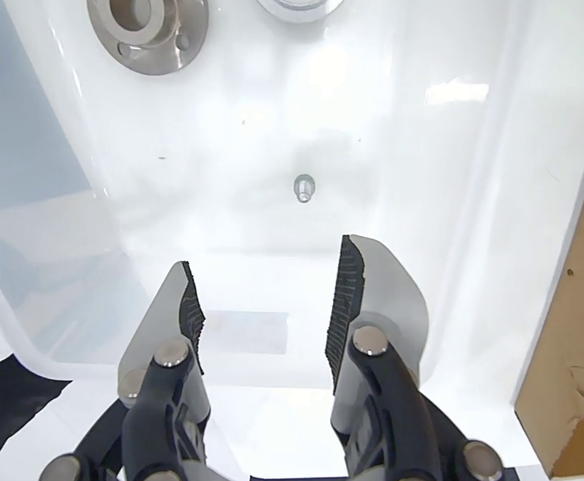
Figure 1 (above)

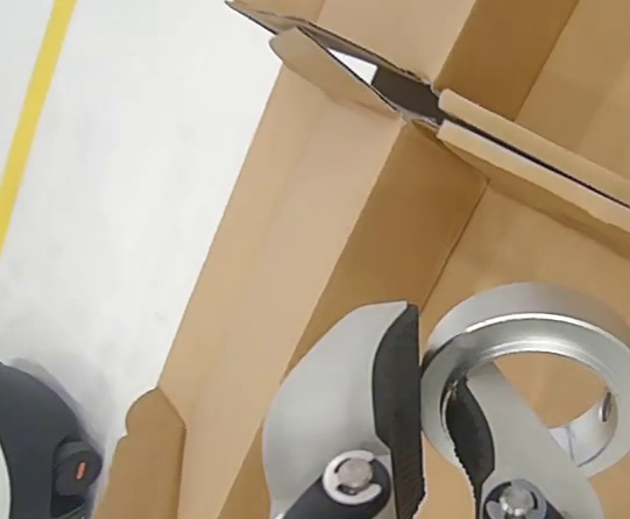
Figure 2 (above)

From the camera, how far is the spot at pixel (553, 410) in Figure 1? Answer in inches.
roughly 9.5 in
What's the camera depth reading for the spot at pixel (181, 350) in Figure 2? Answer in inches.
roughly 20.8 in
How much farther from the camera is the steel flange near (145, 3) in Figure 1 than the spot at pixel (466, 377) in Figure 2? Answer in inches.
1.8 in
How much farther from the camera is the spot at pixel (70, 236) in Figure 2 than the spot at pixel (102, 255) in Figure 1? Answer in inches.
57.8 in
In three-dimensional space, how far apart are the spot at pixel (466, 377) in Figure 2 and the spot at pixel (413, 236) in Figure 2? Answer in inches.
roughly 6.4 in
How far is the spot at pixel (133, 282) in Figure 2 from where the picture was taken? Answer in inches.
roughly 60.5 in
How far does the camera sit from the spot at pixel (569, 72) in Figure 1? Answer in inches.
roughly 6.7 in
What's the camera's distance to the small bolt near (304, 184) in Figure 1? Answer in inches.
roughly 8.2 in
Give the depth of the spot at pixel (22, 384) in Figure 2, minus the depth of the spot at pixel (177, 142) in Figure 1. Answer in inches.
54.5 in
